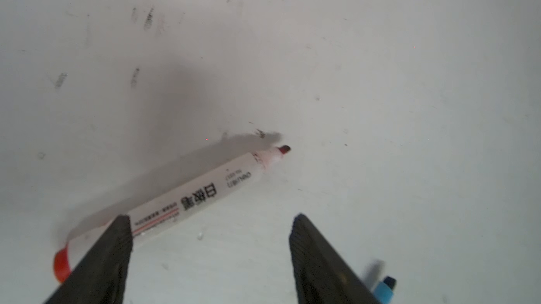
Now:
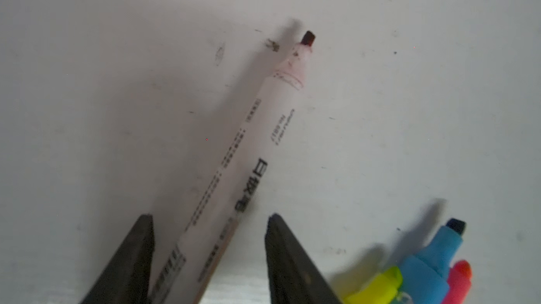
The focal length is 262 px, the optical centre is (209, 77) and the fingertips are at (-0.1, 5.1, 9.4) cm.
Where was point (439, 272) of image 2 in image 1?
out of view
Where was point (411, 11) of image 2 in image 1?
[358, 116]
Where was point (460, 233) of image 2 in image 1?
[392, 288]
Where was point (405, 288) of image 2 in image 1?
out of view
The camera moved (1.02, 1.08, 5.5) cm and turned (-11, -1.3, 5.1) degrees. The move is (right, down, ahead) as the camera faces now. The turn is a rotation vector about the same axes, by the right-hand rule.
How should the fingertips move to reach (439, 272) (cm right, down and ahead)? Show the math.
Same point in image 1: out of view, so can't triangulate
Estimated depth ≈ 10.8 cm
Right of the camera ≈ 9.5 cm
Down from the camera ≈ 7.5 cm
From the fingertips = (right, down, depth) - fingertips = (9.5, 7.5, 10.8) - (-0.1, 5.1, 9.4) = (9.6, 2.4, 1.4) cm
Would closing now pinch that exact spot? no
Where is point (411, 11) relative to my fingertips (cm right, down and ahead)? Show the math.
Same point in image 1: (358, 116)
Lens distortion: small
Corrected for the turn = (358, 116) rotated by (11, 1.3, -5.1) degrees = (366, 52)
Disparity in x = 366 - 411 = -45 px
Pixels from centre = 366 - 209 = 157 px
Depth = (focal length * move right - pixels from centre * move ahead) / disparity = (262 * 1.02 - 157 * 5.5) / (-45) = (267.24 - 863.5) / (-45) = -596.26 / (-45) = 13.3 cm
Right of the camera ≈ 10.3 cm
Down from the camera ≈ -3.2 cm
From the fingertips = (right, down, depth) - fingertips = (10.3, -3.2, 13.3) - (-0.1, 5.1, 9.4) = (10.4, -8.3, 3.9) cm
Would closing now pinch that exact spot? no
